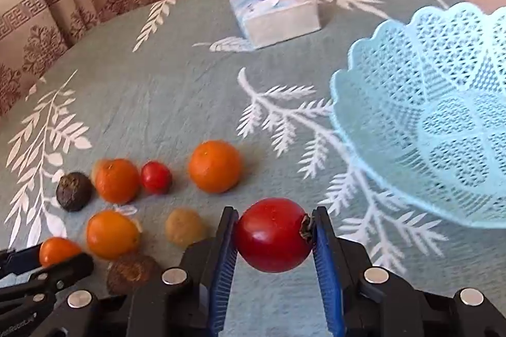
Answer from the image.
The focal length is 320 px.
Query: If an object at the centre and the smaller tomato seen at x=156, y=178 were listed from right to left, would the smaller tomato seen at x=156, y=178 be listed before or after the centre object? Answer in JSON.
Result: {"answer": "after"}
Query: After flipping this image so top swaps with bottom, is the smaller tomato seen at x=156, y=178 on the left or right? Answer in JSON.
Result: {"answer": "left"}
